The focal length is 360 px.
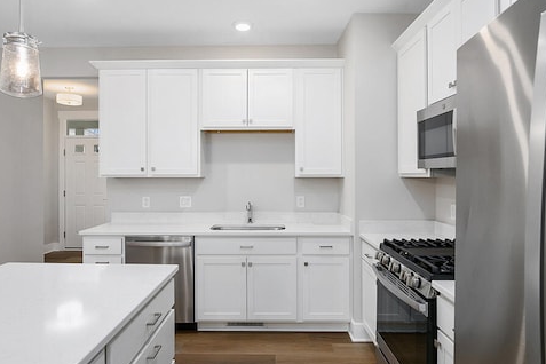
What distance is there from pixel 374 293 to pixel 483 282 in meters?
1.90

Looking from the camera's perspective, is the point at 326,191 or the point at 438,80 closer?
the point at 438,80

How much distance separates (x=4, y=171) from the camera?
4.03 m

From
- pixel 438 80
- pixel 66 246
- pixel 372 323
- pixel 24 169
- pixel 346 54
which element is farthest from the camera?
pixel 66 246

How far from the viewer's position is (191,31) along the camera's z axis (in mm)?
3404

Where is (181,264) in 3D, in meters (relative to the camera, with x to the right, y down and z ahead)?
(-0.81, 0.73, 3.18)

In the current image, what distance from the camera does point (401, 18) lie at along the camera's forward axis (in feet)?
10.2

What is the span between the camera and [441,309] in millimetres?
1613

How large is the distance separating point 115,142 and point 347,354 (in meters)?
2.77

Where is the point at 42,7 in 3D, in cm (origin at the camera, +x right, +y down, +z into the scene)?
(-187, -142, 286)

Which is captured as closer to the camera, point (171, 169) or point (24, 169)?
point (171, 169)

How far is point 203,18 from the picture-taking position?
10.3 feet

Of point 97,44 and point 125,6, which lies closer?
point 125,6

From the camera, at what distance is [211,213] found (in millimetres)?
3796

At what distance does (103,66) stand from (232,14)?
4.53ft

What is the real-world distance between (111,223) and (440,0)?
3421mm

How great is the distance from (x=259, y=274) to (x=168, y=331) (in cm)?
149

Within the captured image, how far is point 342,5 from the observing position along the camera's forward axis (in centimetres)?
293

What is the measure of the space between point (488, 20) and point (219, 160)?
2.61 meters

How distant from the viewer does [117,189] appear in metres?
3.77

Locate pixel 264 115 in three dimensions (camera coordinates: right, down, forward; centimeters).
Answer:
(-8, -64, 347)

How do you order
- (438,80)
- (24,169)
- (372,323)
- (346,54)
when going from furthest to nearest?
(24,169) → (346,54) → (372,323) → (438,80)

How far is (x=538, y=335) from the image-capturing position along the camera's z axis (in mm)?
672
